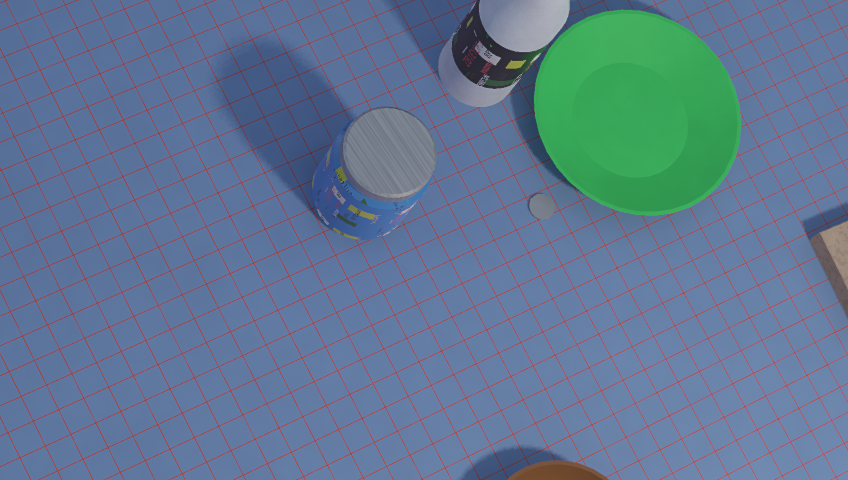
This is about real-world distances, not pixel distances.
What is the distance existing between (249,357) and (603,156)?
1.041ft

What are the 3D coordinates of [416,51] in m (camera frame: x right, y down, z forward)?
(-0.006, -0.142, 1.829)

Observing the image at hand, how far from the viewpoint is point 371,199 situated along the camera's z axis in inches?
66.72

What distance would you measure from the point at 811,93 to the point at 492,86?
27.8cm

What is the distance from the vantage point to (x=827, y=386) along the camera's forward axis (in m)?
1.83

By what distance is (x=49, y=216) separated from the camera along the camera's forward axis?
172.1 centimetres

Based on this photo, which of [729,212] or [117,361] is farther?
[729,212]

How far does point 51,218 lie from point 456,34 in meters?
0.32

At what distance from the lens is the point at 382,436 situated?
68.31 inches

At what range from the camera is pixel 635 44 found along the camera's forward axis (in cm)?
186.4

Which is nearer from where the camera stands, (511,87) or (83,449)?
(83,449)

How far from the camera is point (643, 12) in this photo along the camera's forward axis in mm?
1860

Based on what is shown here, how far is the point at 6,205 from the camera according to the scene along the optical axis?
1.72 metres

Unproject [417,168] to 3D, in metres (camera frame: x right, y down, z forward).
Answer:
(-0.005, -0.050, 1.692)

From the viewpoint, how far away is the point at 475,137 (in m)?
1.82

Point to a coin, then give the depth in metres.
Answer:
(541, 206), 1.815 metres

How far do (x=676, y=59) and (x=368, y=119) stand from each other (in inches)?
11.63

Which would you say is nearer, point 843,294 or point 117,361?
point 117,361
